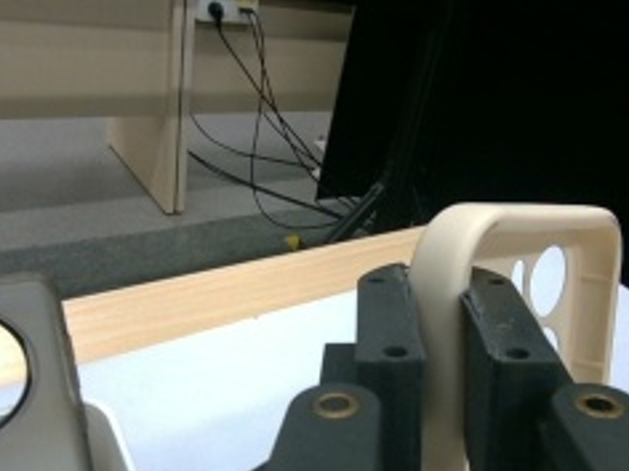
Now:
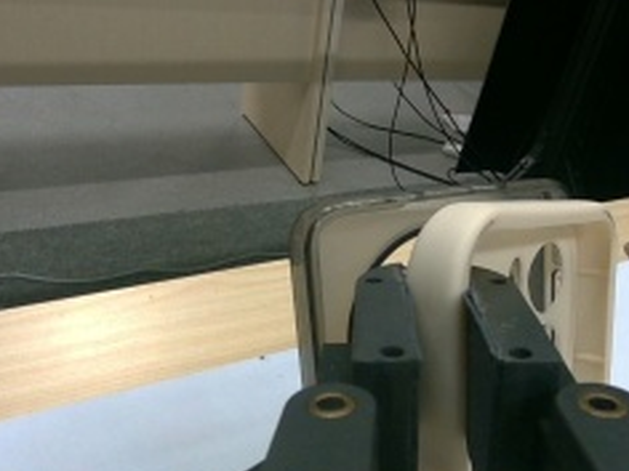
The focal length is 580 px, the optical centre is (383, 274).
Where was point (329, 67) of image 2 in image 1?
[183, 101]
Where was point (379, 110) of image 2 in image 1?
[246, 137]
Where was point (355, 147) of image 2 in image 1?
[224, 175]
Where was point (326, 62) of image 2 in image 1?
[180, 96]
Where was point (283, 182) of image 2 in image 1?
[146, 213]
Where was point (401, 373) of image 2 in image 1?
on the gripper
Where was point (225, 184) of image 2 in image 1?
[84, 217]
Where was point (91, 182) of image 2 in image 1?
out of view
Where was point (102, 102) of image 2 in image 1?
out of view
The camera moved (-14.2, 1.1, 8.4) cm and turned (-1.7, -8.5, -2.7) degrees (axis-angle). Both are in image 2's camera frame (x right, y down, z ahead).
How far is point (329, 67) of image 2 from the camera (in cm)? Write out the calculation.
Match in image 1: (183, 101)
Lens distortion: small
With the camera's turn undone = (183, 101) rotated by (1.7, 8.5, 2.7) degrees = (282, 82)
Parallax in x = 282 - 329 = -47 px
Pixels from centre = 282 - 383 = -101 px
Depth = (focal length × move right - pixels from centre × move ahead) / parallax = (580 × (-14.2) - (-101) × 8.4) / (-47) = (-8236 - (-848.4)) / (-47) = -7387.6 / (-47) = 157.2 cm
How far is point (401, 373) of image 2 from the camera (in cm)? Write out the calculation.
Match in image 1: it moves with the camera, so can't triangulate
Depth ≈ 7.9 cm
